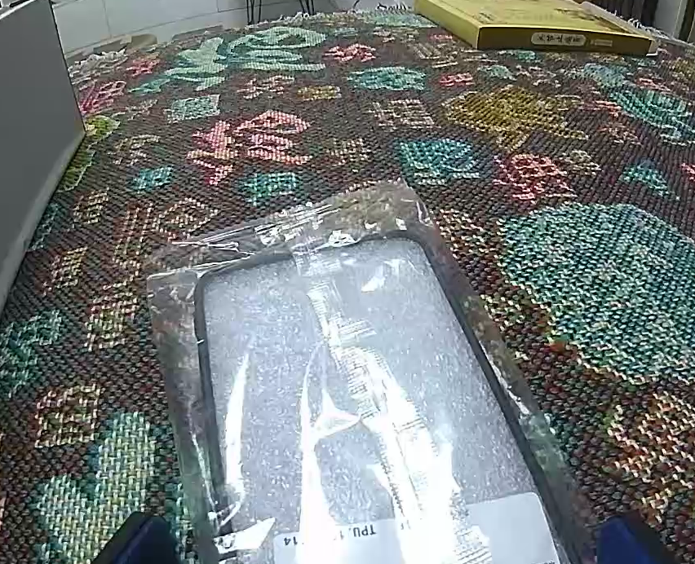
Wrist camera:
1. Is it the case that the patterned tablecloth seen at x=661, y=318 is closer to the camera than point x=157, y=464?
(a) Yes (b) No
b
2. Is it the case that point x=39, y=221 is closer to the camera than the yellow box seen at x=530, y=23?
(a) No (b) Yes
b
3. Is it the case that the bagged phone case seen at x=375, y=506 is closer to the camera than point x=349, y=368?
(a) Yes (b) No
a
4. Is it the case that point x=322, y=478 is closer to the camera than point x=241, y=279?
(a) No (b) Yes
b
